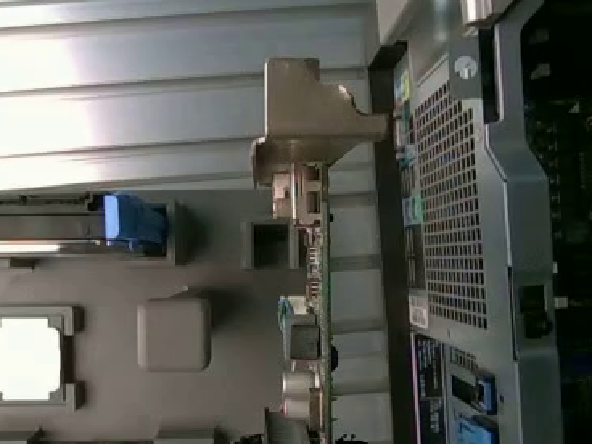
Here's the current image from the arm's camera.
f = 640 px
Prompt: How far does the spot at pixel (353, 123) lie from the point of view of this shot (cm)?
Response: About 13.5 cm from the camera.

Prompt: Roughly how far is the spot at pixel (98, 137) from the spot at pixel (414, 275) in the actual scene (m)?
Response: roughly 0.212 m

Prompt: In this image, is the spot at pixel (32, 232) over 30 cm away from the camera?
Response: nope

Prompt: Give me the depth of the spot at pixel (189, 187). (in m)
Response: About 0.400 m.

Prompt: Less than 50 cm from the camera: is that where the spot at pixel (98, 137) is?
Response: yep

